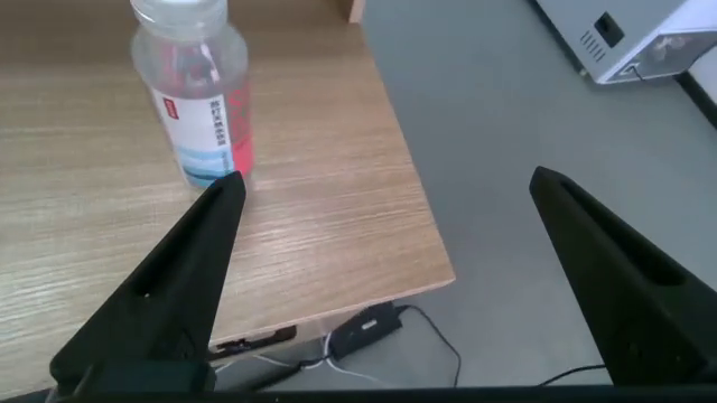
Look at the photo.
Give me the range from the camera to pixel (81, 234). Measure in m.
0.297
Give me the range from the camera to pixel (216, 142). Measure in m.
0.234
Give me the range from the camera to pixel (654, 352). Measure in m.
0.073
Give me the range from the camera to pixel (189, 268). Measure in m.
0.083
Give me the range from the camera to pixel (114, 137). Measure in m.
0.336
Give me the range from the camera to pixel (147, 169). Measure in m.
0.331
